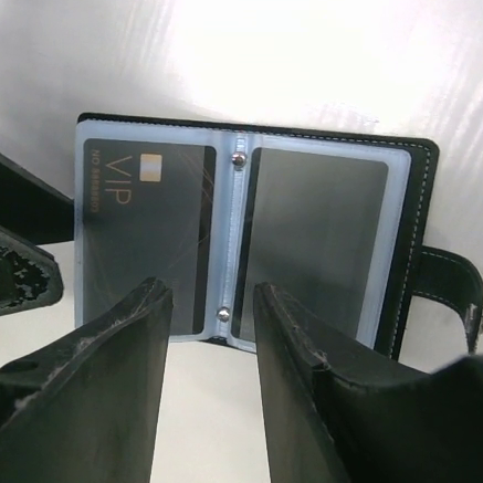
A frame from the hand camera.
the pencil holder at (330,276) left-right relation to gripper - Pencil holder not found.
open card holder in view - Yes.
